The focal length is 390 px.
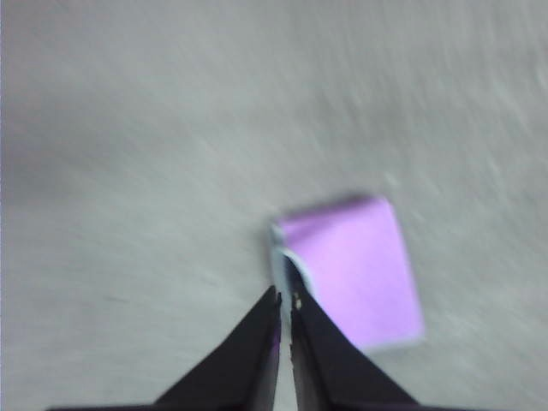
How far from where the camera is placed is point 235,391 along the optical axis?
2.80 inches

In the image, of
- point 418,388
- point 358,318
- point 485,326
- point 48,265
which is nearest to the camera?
point 48,265

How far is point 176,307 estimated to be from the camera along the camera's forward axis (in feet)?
1.078

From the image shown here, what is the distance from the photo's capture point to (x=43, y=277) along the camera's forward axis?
30.4 centimetres

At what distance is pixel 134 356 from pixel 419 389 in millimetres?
266

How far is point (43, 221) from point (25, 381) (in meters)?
0.121

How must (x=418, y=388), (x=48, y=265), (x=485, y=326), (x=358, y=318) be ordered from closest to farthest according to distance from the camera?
(x=48, y=265)
(x=358, y=318)
(x=418, y=388)
(x=485, y=326)

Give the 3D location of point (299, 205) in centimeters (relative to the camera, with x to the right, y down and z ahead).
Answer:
(1.3, 0.1, 36.9)

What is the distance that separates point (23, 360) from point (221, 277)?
0.159 meters

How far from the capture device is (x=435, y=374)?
0.387 m

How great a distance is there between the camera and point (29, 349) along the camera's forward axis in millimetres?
296

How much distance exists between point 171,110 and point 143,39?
0.219 feet

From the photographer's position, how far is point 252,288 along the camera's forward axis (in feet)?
1.140

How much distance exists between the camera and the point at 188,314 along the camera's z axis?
0.331 metres

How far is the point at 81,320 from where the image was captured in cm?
30.8

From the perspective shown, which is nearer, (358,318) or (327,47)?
(358,318)

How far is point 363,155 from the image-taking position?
1.293 ft

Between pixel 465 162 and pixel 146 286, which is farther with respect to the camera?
pixel 465 162

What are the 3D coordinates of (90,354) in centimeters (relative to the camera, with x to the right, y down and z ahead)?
(-15.3, 11.7, 30.7)

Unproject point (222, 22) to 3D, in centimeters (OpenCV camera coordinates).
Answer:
(-5.9, -17.1, 36.6)

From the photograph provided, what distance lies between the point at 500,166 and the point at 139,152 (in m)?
0.380

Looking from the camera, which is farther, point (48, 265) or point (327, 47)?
point (327, 47)

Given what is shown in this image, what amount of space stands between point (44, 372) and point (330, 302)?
228 mm
